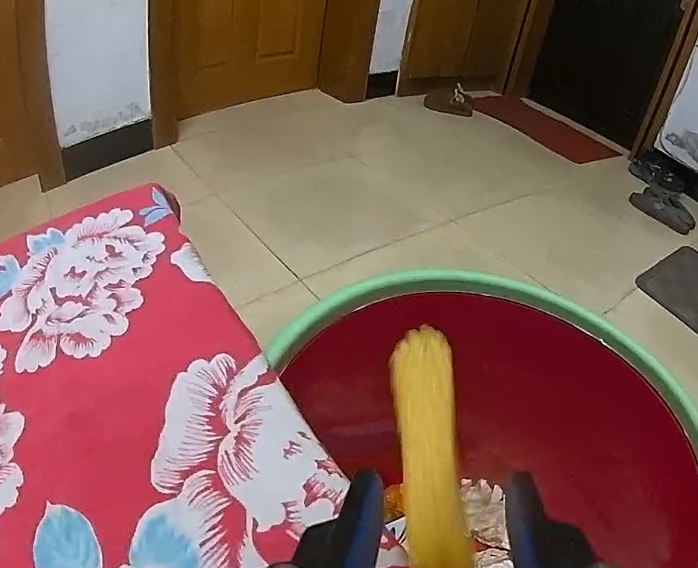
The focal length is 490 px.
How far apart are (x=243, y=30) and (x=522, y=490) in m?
2.156

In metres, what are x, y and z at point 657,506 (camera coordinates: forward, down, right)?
(0.203, 0.118, 0.165)

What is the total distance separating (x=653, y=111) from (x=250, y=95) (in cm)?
184.6

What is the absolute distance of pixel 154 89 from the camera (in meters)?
1.564

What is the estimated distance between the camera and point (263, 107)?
202.6 cm

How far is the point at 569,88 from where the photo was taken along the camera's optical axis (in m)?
2.332

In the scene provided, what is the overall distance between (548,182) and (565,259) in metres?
0.512

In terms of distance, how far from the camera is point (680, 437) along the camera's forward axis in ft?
0.662

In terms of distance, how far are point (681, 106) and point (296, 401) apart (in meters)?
2.282

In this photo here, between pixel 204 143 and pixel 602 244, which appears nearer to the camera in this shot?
pixel 602 244

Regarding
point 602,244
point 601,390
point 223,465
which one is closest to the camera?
point 223,465

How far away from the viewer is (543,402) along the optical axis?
0.299 metres

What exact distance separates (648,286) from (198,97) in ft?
6.055

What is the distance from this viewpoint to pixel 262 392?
19.9cm

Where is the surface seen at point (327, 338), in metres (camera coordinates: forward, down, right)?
(0.264, 0.030, -0.012)

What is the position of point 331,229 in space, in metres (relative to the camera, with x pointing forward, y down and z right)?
(1.304, -0.145, -0.050)

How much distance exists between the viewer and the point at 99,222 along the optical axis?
11.82 inches

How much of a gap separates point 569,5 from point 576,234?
162.6cm

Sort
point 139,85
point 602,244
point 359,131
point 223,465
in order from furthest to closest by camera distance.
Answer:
point 359,131 > point 139,85 > point 602,244 > point 223,465

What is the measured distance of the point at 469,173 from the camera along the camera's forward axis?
1.638 m

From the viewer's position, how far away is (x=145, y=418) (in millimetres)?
186

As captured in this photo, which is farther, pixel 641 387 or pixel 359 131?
pixel 359 131

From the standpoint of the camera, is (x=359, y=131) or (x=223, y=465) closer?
(x=223, y=465)
